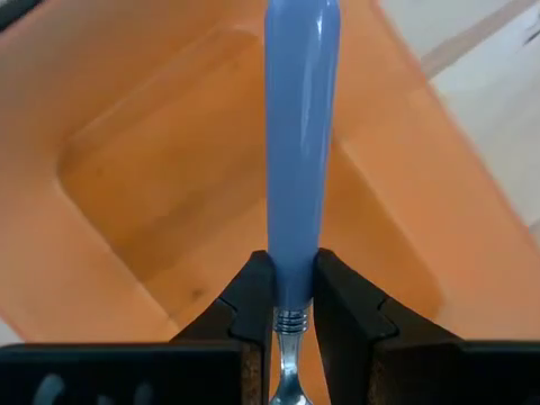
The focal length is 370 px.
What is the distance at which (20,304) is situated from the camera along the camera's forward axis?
15.0 centimetres

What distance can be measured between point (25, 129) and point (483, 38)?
0.203m

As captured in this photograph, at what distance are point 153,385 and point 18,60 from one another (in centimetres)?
15.7

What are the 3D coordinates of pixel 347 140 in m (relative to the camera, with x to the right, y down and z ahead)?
(0.034, -0.028, 0.163)

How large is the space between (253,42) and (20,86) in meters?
0.096

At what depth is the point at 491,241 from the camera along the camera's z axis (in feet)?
0.575

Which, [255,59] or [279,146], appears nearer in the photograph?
[279,146]

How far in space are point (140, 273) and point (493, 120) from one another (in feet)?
0.575

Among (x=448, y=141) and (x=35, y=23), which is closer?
(x=35, y=23)

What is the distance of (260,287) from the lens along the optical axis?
7.9 cm

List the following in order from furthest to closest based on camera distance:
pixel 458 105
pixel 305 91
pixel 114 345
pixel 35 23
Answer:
pixel 458 105
pixel 35 23
pixel 305 91
pixel 114 345

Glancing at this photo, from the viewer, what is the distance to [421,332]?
2.41 inches

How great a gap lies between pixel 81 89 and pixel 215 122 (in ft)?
0.182

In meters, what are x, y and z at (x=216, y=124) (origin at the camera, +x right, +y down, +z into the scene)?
(-0.023, -0.033, 0.156)

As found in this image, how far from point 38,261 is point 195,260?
6.5cm

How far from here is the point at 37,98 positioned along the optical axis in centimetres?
14.4

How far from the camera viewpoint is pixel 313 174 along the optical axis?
0.278ft

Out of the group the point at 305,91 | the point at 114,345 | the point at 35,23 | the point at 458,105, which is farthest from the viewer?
the point at 458,105

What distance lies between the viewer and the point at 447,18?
0.166 metres

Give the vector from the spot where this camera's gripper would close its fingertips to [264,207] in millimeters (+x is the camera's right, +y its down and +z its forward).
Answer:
(-10, -18, 52)

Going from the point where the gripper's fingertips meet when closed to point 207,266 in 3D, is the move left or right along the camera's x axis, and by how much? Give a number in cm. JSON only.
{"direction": "left", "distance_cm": 3.5}

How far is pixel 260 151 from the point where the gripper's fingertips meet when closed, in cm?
6.7

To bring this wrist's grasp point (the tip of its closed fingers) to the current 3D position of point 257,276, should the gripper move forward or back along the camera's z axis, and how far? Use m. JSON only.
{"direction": "back", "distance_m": 0.024}

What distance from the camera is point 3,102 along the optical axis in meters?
0.142

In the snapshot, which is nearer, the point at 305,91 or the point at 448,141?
the point at 305,91

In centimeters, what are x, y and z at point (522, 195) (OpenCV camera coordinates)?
(12.1, -0.3, 17.6)

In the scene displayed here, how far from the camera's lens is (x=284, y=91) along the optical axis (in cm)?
7.6
